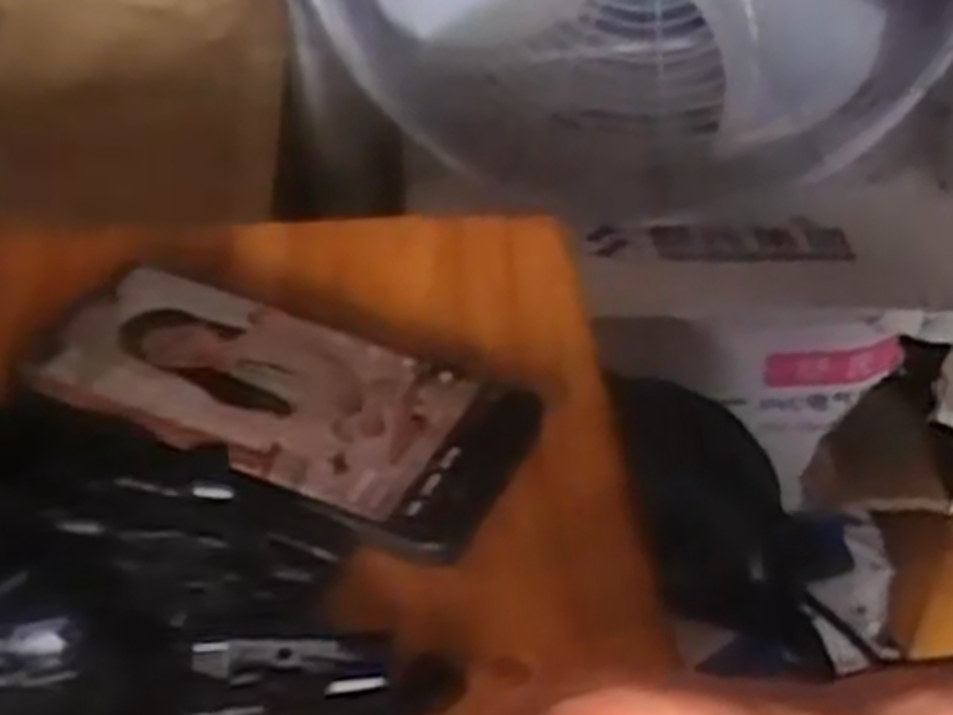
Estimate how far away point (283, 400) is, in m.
0.444
